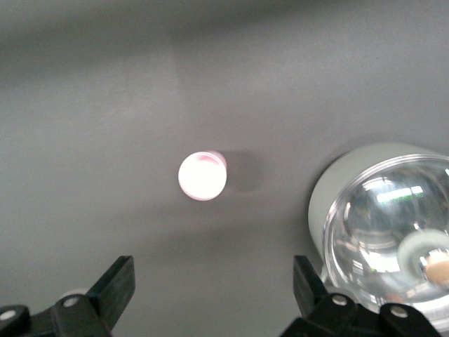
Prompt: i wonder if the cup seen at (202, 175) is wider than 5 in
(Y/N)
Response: N

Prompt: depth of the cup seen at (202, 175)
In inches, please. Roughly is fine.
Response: 18 in

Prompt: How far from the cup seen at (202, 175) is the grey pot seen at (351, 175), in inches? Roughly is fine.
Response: 9 in

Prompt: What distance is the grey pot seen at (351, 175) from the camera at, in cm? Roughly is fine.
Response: 38 cm

